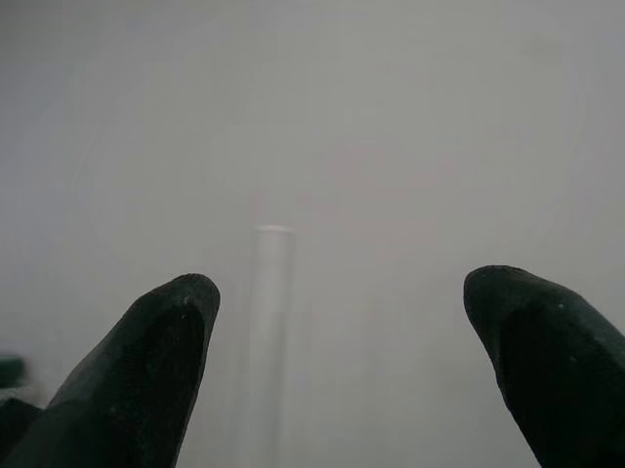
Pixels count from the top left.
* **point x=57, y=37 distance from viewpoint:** 899 mm
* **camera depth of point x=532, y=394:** 73 mm
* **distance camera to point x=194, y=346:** 81 mm
